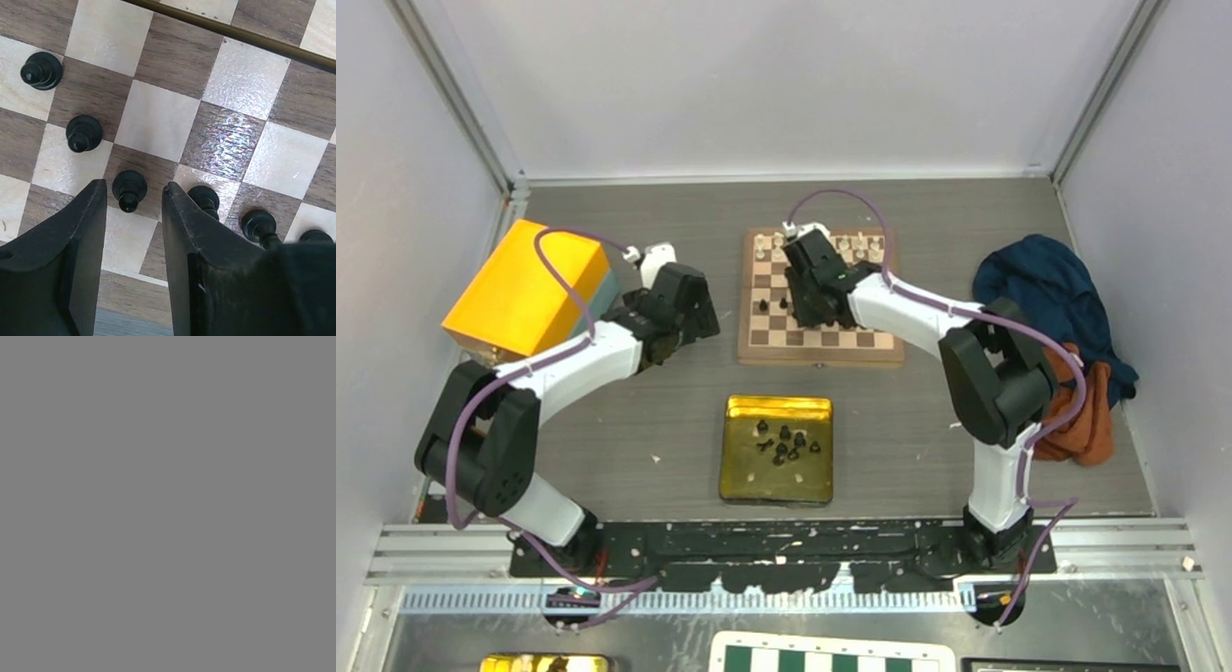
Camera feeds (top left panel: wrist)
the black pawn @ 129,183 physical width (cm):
1.6
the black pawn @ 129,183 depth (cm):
16.0
